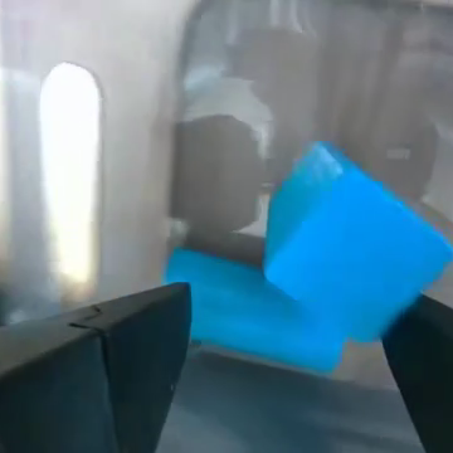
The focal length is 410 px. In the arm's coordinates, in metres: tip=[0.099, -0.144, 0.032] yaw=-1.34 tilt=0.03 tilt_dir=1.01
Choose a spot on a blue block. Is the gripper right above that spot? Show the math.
Blue block: at (357, 253)
Where the gripper would land: (276, 242)
Offset right in the picture ≈ 0.013 m
Offset up in the picture ≈ 0.024 m (measured in the arm's xy plane; from this camera angle, the point appears below the landing spot)
Picture right, in the arm's axes = (cos(yaw), sin(yaw)) = (cos(-1.34), sin(-1.34)) = (0.229, -0.973)
Picture up, in the arm's axes = (-sin(yaw), cos(yaw)) = (0.973, 0.229)
Move = offset right * picture right + offset up * picture up = 0.013 * (0.229, -0.973) + 0.024 * (0.973, 0.229) = (0.026, -0.007) m
Goal = tip + move = (0.099, -0.144) + (0.026, -0.007) = (0.125, -0.151) m
Distance to move = sqrt(0.026^2 + (-0.007)^2) = 0.027 m
Lined up (within 0.02 m)? 0.027 >= 0.02, so no
